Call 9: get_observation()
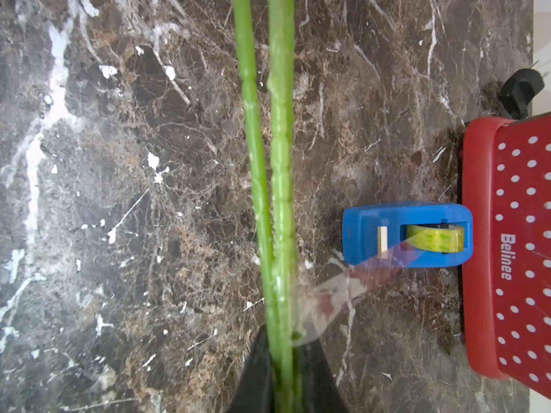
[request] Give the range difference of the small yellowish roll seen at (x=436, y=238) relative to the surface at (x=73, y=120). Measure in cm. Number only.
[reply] 2.6
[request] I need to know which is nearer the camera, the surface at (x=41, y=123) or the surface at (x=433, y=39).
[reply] surface at (x=41, y=123)
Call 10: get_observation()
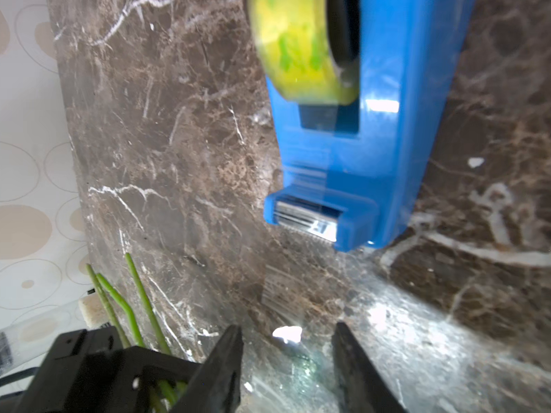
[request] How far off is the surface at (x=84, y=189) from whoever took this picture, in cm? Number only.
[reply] 45.0
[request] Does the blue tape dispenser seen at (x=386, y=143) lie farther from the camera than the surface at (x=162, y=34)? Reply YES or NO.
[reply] NO
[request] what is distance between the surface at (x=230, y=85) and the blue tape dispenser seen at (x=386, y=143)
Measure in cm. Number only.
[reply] 12.0
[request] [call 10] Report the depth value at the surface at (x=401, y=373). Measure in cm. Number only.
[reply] 11.0
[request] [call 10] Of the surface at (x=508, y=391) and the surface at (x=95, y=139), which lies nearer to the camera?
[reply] surface at (x=508, y=391)
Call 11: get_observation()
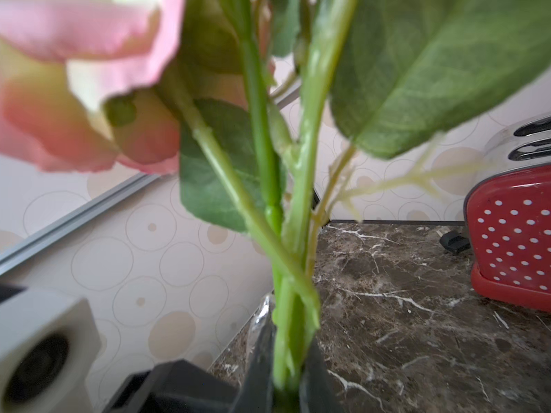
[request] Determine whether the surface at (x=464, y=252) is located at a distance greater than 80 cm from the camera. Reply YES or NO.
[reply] NO
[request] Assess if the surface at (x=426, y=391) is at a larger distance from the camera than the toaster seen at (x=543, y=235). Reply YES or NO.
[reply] YES
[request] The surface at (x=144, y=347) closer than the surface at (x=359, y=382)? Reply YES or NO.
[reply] NO
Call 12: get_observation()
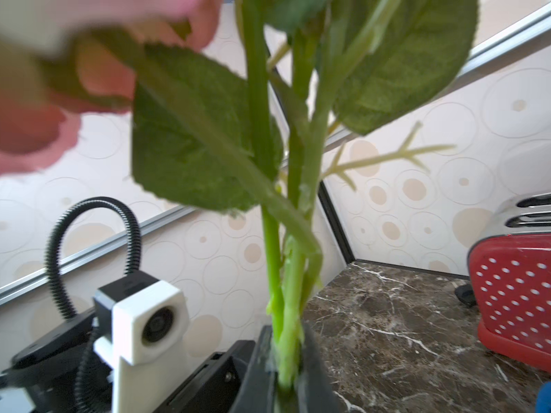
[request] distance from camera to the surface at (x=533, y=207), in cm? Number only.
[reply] 32.1
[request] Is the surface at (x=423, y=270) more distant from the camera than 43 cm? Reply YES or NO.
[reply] YES
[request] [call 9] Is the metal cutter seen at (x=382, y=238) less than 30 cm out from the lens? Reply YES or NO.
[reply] YES
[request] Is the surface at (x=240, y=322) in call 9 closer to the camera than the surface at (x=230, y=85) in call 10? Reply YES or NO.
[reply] NO
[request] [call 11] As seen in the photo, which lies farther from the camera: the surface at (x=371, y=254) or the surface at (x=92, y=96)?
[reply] surface at (x=371, y=254)
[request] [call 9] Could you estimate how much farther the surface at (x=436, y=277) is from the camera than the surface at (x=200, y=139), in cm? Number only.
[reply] 7.7
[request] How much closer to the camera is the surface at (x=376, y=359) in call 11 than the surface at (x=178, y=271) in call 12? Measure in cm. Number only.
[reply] 28.4
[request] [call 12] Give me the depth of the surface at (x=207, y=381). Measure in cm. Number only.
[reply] 16.1
